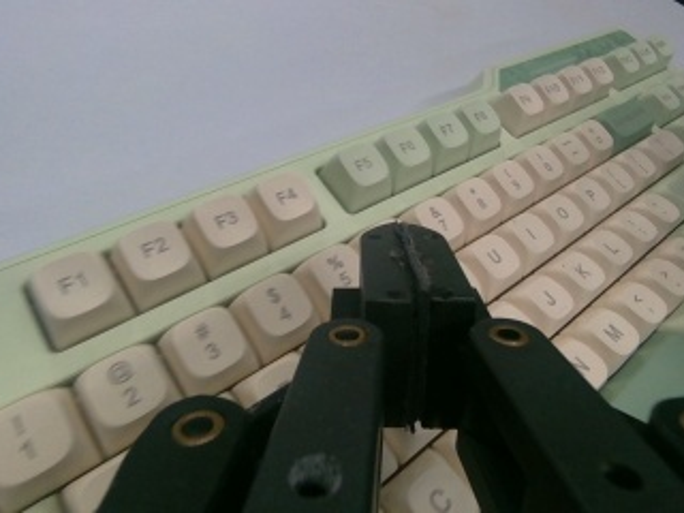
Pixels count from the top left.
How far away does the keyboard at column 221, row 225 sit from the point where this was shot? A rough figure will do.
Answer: 12 cm.
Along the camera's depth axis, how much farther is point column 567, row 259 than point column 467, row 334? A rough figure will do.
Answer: 7 cm.
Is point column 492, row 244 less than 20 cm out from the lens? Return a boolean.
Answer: True
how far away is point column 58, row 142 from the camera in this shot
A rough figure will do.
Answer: 18 cm.
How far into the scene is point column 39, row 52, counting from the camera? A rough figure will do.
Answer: 20 cm.
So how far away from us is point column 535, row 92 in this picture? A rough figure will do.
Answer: 19 cm.
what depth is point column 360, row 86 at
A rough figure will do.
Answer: 23 cm.
